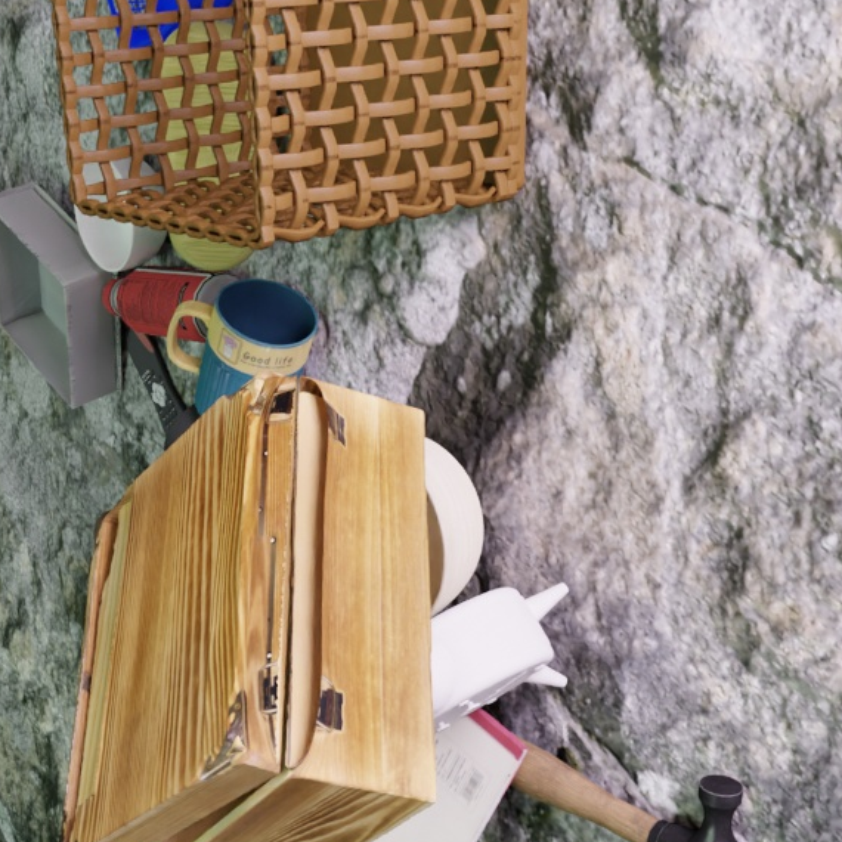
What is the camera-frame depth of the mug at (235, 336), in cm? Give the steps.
Edge pixels: (172, 362), (314, 308)
Actual size across the view: about 12.3 cm
Apparent size = sqrt((314 - 172)^2 + (362 - 308)^2) = 152 px
Focal length: about 1360 px
Distance from the camera = focal length * actual size / apparent size = 1360 * 12.3 / 152 = 110.1 cm
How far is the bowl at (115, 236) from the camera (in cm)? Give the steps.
Edge pixels: (85, 165), (139, 265)
Actual size across the view: about 10.3 cm
Apparent size = sqrt((139 - 85)^2 + (265 - 165)^2) = 114 px
Distance from the camera = focal length * actual size / apparent size = 1360 * 10.3 / 114 = 122.9 cm
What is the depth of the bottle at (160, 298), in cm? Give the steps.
Edge pixels: (102, 300), (236, 279)
Actual size across the view: about 12.1 cm
Apparent size = sqrt((236 - 102)^2 + (300 - 279)^2) = 136 px
Distance from the camera = focal length * actual size / apparent size = 1360 * 12.1 / 136 = 121.0 cm
